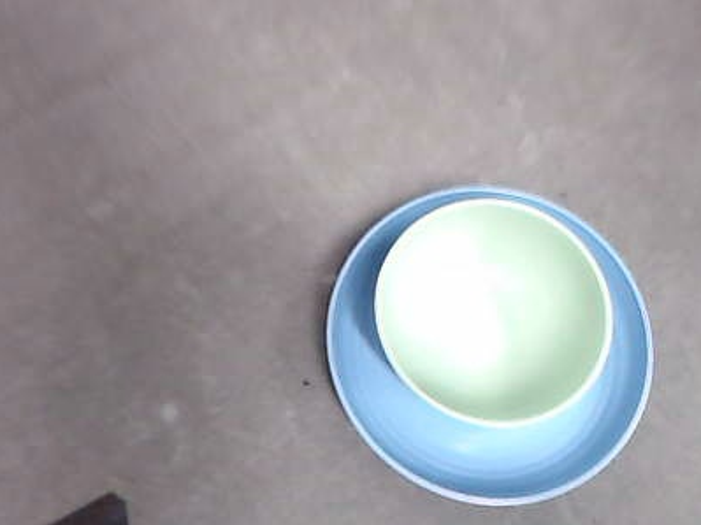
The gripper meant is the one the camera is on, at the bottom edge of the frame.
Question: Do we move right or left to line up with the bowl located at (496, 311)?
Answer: right

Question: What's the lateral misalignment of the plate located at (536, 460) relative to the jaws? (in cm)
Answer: right 6

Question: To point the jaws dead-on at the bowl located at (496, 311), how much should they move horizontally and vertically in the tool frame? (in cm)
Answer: right 4, then down 10

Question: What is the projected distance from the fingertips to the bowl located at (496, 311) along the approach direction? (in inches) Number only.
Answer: 14

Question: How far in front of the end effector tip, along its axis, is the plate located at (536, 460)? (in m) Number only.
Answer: 0.31

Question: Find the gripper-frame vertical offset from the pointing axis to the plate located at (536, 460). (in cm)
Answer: down 17

